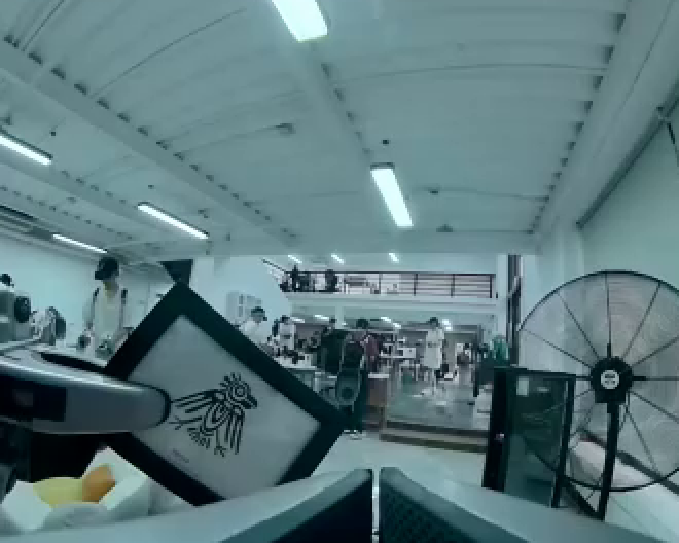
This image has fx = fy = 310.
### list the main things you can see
picture frame, fan, people, ceiling lights, railing, gripper

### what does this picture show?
A wide-angle view of a busy indoor workspace, with a framed bird drawing held up close to the camera and a large fan off to the right.

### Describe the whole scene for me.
A robot gripper holds up a tilted black picture frame with a stylized bird design inside a big, bright workshop-like space. Several people are standing around in the background, with a railed upper level behind them. A large round fan stands on the right and long lights hang from the white ceiling.

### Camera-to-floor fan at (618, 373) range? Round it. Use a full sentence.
From where the picture was taken, the floor fan at (618, 373) is about 79 cm away.

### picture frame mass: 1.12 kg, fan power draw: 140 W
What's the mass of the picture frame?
1.12 kg

